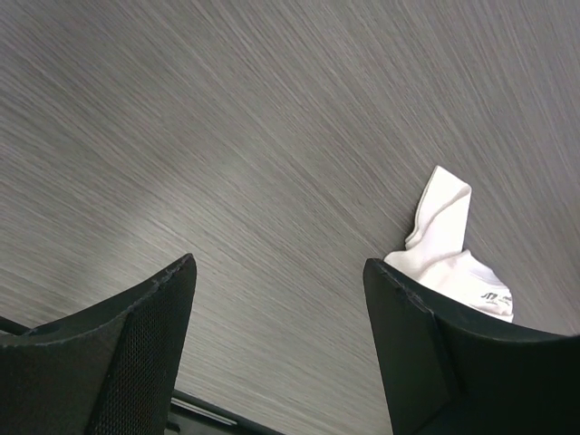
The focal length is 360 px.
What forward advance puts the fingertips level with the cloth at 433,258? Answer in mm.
142 millimetres.
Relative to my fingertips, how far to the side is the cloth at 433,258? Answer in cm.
16.8 centimetres right, approximately.
